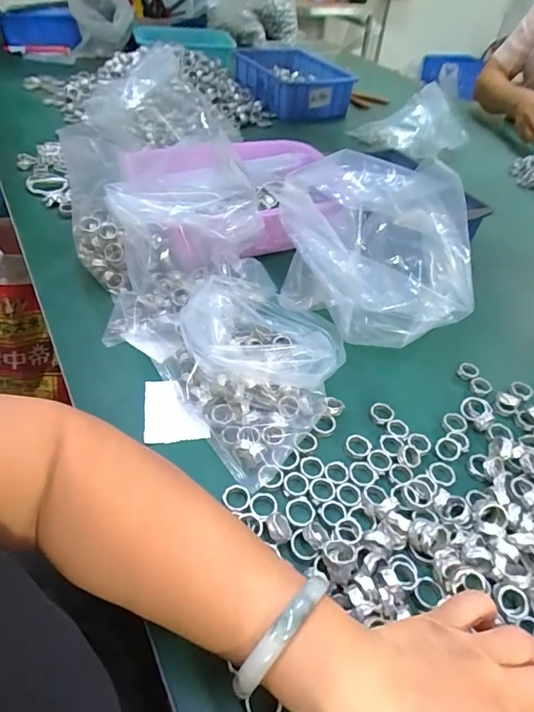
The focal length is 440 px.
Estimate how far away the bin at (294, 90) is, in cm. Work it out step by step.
Edge pixels: (235, 79), (356, 79)
Actual size ≈ 30.5 cm
Apparent size = 356 - 235 = 121 px
Distance from the camera = focal length * actual size / apparent size = 440 * 30.5 / 121 = 110.9 cm
